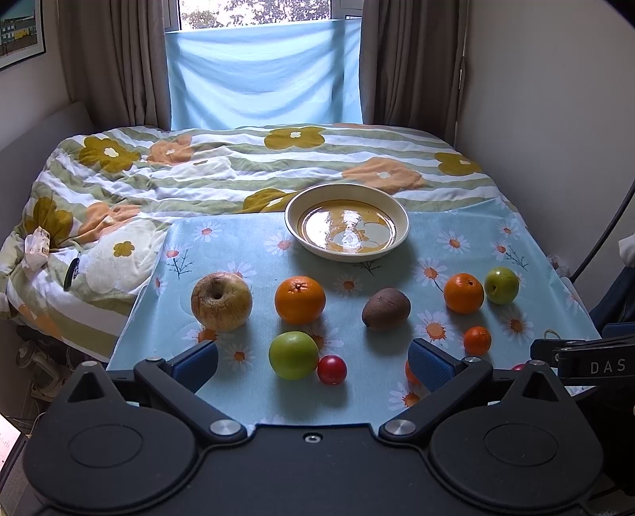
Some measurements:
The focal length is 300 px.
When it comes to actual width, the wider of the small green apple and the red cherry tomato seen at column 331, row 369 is the small green apple.
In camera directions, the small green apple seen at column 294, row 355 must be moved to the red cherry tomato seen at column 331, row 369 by 0.038 metres right, 0.017 metres down and 0.008 metres forward.
